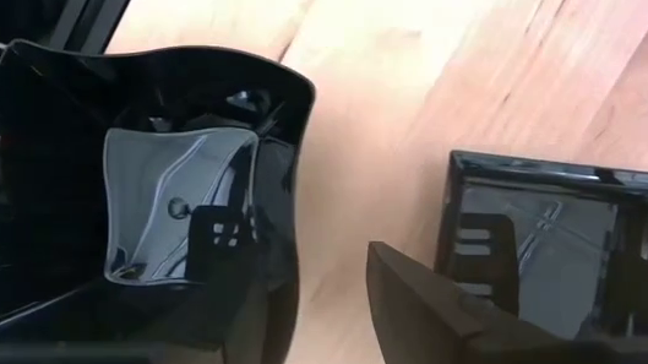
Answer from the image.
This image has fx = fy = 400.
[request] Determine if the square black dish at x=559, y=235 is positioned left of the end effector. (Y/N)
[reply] N
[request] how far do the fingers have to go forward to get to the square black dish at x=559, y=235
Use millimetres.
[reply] 5 mm
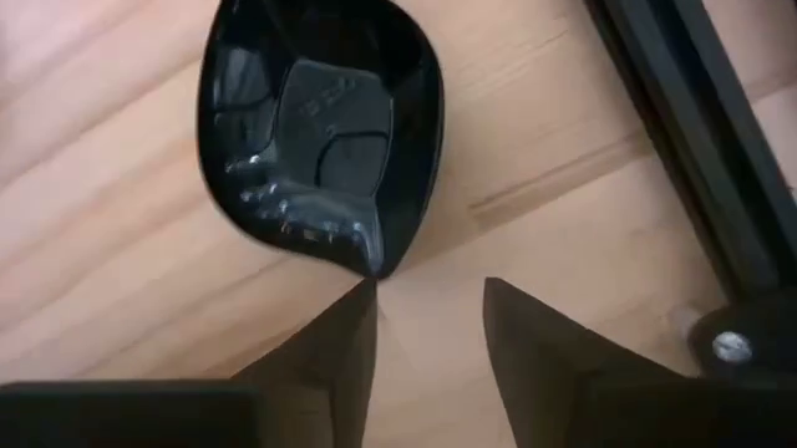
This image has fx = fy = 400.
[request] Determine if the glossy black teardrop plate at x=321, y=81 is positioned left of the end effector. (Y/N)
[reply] Y
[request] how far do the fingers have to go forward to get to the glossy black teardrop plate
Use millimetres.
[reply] 58 mm
